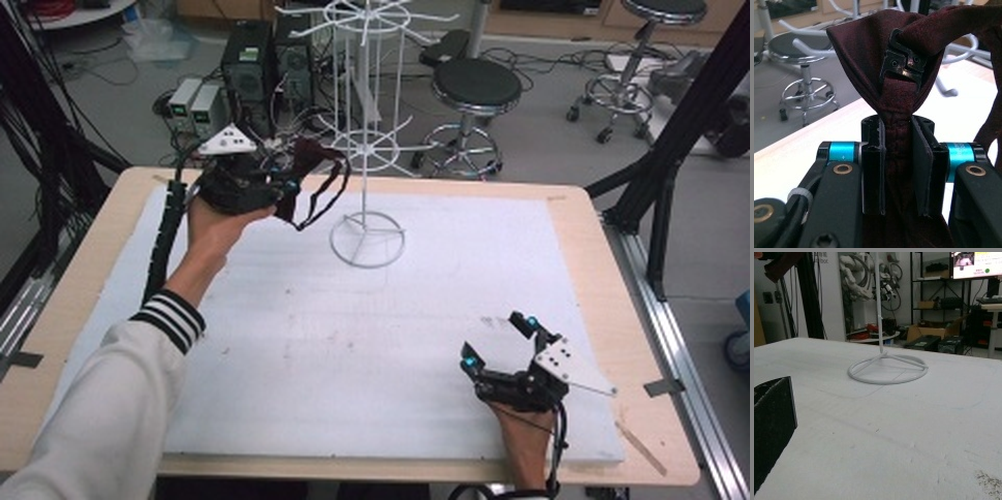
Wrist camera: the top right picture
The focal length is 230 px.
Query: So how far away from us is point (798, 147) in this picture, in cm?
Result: 38 cm
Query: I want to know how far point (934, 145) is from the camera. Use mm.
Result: 82 mm
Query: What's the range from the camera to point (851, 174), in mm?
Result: 69 mm
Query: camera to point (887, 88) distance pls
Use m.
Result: 0.10 m
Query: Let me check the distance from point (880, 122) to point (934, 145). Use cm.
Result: 3 cm
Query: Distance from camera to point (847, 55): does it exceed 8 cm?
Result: yes
